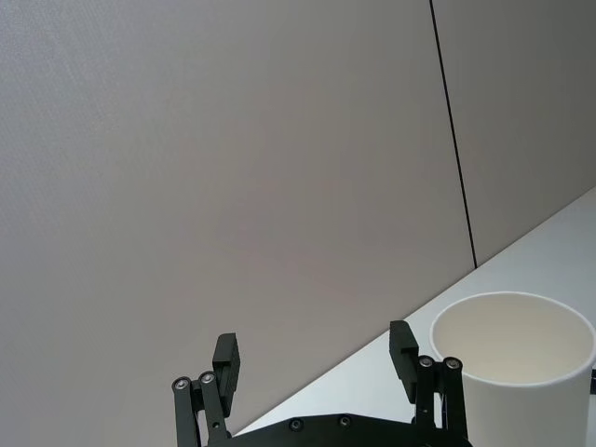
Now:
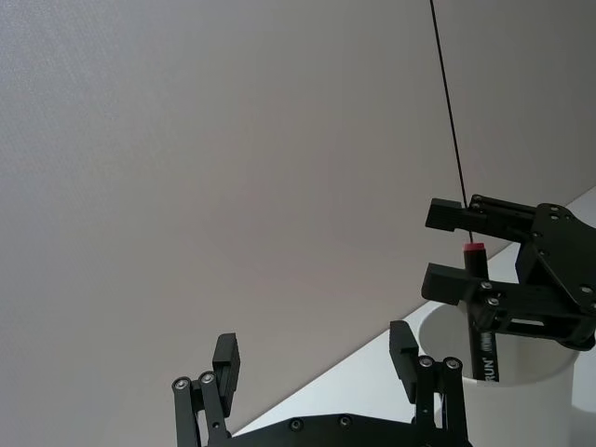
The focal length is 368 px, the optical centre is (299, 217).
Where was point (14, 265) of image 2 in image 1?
[14, 267]
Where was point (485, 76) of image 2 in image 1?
[485, 77]
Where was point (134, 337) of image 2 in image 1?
[135, 339]
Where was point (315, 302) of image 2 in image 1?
[315, 303]
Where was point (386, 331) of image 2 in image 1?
[386, 331]
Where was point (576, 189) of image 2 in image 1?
[576, 190]
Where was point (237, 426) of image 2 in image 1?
[239, 426]
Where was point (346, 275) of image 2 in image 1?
[346, 276]
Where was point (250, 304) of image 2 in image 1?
[251, 305]
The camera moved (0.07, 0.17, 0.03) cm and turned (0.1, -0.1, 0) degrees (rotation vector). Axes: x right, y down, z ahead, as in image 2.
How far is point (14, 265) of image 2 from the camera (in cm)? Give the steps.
Match in image 1: (14, 267)
Lens distortion: small
With the camera's turn undone = (14, 267) rotated by (-0.1, 0.1, 0) degrees = (15, 268)
Parallax in y = 268 - 265 = 3 px, too small to triangulate
Depth by eye ~ 26.0 cm
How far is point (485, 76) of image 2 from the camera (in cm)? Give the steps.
Match in image 1: (485, 77)
Lens distortion: small
With the camera's turn undone = (485, 77) rotated by (-0.1, 0.1, 0) degrees = (486, 78)
Parallax in y = 78 - 76 = 2 px, too small to triangulate
Depth by eye ~ 46.4 cm
